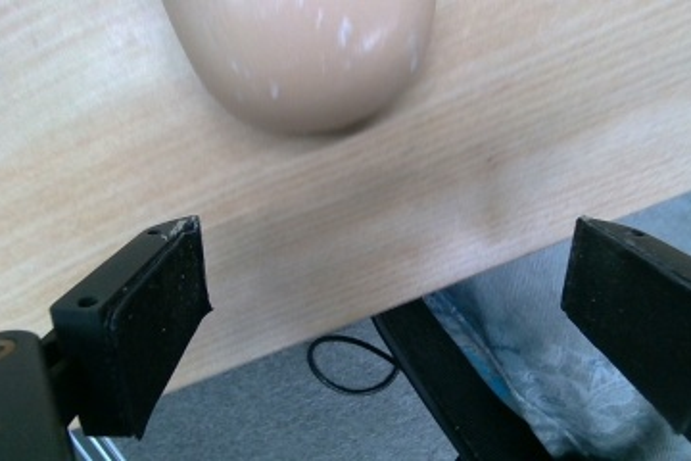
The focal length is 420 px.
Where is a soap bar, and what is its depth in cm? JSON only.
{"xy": [304, 62], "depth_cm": 8.1}
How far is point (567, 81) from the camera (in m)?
0.104
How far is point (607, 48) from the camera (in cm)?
10.2
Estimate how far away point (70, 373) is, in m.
0.063
